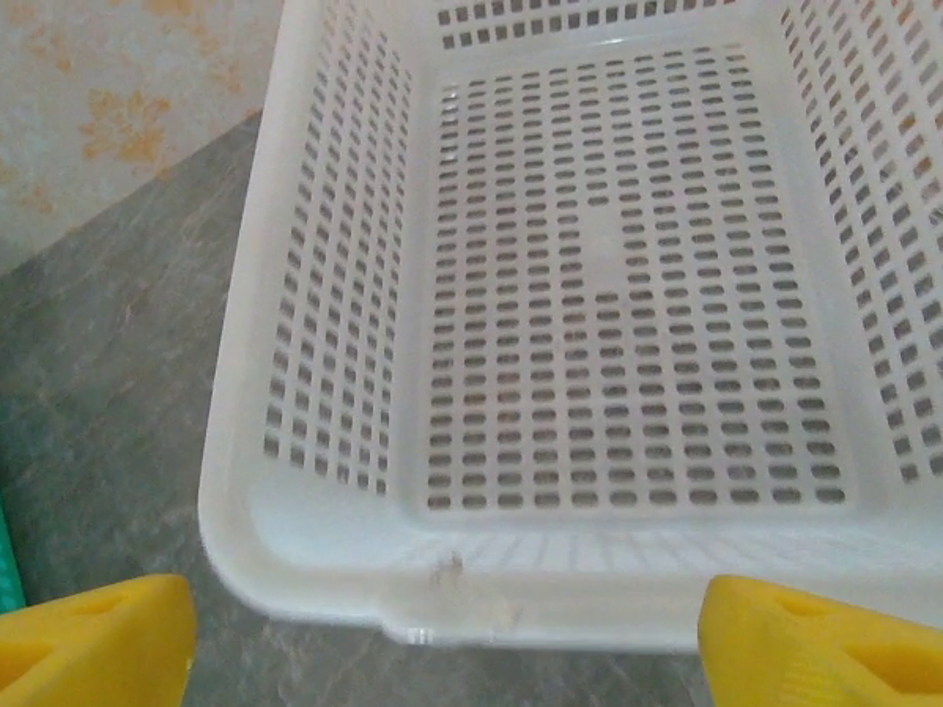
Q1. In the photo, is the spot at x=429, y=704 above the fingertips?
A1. No

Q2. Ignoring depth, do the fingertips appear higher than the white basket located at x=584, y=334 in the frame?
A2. No

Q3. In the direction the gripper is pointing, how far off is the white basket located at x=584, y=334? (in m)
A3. About 0.201 metres

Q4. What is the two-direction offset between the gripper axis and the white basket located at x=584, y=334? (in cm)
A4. Right by 6.5 centimetres and down by 3.8 centimetres

